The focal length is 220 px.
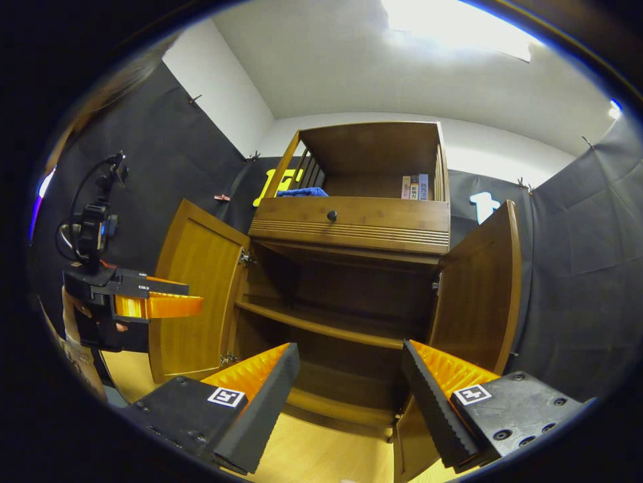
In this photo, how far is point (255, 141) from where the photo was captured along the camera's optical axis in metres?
2.255

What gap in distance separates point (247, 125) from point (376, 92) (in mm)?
1497

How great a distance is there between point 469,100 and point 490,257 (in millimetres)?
2483

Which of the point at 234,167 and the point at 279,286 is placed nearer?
the point at 279,286

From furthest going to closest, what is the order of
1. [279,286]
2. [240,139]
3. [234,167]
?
1. [240,139]
2. [234,167]
3. [279,286]

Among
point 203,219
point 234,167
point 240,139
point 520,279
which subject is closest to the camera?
point 520,279

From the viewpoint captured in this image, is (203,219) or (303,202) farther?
(303,202)

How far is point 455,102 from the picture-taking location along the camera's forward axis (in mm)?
1522

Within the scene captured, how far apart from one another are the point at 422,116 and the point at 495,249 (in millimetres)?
2544

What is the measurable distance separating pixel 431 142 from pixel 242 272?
91.1 cm

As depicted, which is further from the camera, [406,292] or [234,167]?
[234,167]

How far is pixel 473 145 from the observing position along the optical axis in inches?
59.86

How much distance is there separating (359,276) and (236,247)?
0.494m

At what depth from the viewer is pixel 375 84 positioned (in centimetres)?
166.4

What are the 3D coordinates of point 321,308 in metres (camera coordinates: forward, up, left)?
(0.850, -0.314, 0.004)

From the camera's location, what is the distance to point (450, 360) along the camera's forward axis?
0.299ft

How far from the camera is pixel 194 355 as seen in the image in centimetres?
43.8

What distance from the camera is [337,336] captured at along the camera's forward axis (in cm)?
47.0

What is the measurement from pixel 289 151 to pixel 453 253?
793mm

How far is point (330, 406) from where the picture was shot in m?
0.499

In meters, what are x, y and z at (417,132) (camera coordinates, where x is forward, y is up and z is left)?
(0.712, 0.511, -0.374)

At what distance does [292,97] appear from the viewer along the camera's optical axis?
2.100 m

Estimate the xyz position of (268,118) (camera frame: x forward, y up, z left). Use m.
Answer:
(2.378, 1.834, 0.755)
